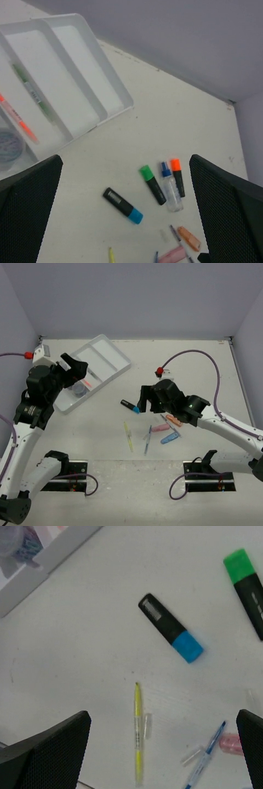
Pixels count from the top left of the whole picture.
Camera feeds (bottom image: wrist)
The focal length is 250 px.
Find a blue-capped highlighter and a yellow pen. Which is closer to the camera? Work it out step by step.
Blue-capped highlighter: pixel (170, 627), depth: about 30.6 cm
Yellow pen: pixel (138, 732), depth: about 34.1 cm
Compare the depths: 30.6 < 34.1
Answer: blue-capped highlighter
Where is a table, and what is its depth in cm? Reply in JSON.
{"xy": [53, 653], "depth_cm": 38.9}
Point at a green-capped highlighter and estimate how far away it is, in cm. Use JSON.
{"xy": [253, 595], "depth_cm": 27.2}
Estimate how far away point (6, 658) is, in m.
0.425
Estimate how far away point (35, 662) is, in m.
0.403
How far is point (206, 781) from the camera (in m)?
0.314
